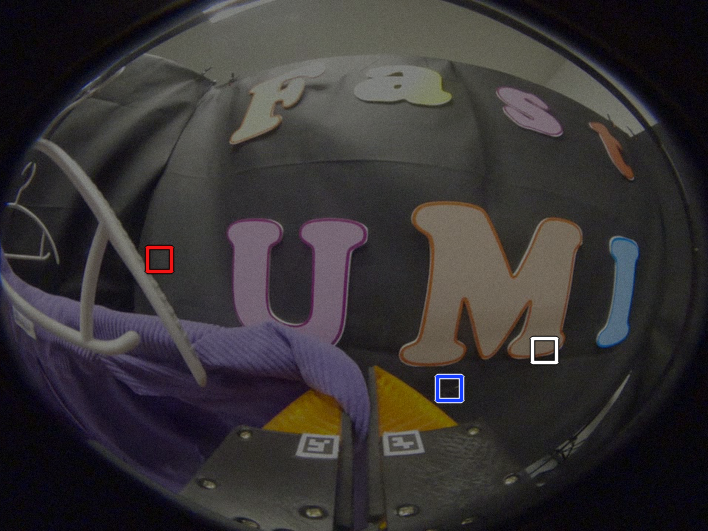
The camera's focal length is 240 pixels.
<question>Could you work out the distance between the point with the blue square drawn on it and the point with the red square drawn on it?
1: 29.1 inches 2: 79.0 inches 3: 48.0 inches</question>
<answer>1</answer>
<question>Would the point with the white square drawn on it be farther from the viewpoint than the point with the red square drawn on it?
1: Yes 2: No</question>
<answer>2</answer>
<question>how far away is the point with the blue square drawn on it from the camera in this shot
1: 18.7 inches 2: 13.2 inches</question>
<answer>2</answer>
